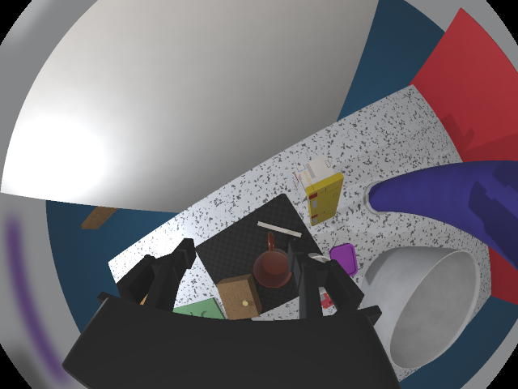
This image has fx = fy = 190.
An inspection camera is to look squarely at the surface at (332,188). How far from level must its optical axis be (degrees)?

approx. 20°

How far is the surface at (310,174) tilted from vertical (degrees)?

approx. 90°

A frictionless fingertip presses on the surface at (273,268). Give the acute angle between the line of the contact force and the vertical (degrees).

approx. 0°

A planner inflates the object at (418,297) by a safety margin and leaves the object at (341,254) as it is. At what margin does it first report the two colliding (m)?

approx. 0.03 m

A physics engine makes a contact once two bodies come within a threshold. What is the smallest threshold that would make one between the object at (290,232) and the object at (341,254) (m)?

approx. 0.09 m

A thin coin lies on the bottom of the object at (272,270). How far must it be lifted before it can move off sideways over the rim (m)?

approx. 0.07 m

